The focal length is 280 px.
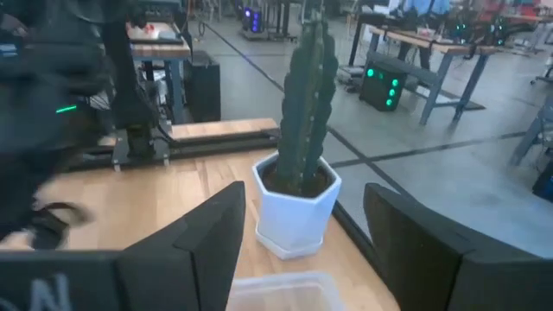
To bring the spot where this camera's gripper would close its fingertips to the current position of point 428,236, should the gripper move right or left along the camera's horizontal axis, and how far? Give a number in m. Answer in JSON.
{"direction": "right", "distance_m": 0.027}

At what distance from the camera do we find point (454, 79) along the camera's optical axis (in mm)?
3550

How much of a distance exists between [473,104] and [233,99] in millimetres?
3307

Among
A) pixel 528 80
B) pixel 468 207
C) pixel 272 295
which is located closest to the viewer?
pixel 272 295

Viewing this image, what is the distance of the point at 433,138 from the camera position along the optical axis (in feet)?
9.54

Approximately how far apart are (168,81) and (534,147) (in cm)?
325.4

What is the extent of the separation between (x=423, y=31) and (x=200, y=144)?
11.414 feet

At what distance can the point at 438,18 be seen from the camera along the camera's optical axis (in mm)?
3065

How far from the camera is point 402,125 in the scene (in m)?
3.13

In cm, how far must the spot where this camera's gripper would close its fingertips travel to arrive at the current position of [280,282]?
29.6

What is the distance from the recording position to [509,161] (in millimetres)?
2612

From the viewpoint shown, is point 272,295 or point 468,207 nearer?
point 272,295

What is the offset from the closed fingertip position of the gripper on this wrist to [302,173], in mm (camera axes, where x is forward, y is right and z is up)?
(299, 30, -9)

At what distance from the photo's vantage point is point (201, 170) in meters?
0.66

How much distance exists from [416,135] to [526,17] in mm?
2541

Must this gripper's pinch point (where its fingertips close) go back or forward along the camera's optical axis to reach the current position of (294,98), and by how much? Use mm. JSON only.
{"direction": "forward", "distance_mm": 259}

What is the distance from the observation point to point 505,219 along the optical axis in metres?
1.90

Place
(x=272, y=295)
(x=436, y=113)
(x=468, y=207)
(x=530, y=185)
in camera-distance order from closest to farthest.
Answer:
(x=272, y=295), (x=468, y=207), (x=530, y=185), (x=436, y=113)

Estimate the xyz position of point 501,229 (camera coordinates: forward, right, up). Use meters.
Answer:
(1.820, 1.480, -0.490)

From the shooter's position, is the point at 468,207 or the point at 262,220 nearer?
the point at 262,220

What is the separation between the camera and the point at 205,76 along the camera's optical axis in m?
2.53

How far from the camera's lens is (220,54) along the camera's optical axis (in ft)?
16.35

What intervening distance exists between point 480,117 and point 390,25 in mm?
1642

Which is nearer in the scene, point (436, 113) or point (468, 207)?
point (468, 207)

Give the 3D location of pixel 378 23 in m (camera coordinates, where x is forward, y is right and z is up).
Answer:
(3.549, 1.306, 1.658)

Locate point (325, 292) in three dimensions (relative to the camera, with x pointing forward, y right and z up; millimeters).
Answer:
(406, 73, -200)

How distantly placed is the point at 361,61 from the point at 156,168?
471.9cm
